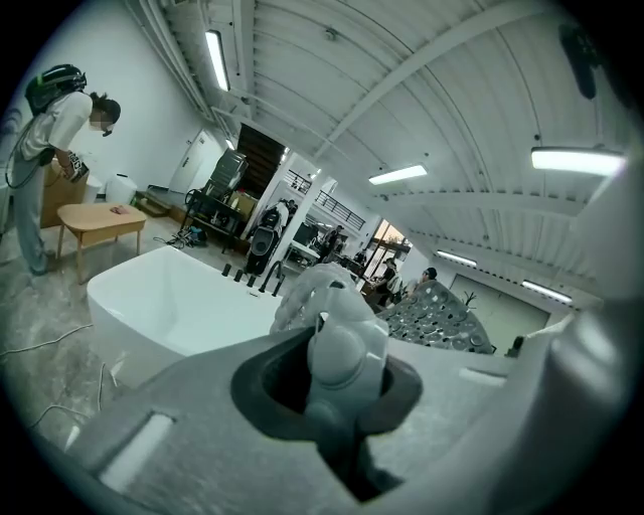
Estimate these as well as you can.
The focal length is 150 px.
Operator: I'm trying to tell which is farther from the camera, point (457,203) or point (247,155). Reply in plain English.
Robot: From the camera's viewpoint, the farther of point (457,203) and point (247,155) is point (247,155).
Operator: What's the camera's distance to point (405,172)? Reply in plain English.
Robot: Point (405,172) lies at roughly 1.79 m from the camera.
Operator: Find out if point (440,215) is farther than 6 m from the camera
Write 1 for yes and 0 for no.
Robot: 0
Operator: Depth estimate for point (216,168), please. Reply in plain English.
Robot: From where the picture was taken, point (216,168) is about 2.66 m away.
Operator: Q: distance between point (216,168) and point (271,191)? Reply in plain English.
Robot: Point (216,168) and point (271,191) are 1.33 m apart.
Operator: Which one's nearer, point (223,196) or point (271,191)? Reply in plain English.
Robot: For point (223,196) versus point (271,191), closer to the camera is point (223,196).
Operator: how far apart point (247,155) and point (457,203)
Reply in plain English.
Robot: Going straight from point (247,155) to point (457,203) covers 4.75 m.
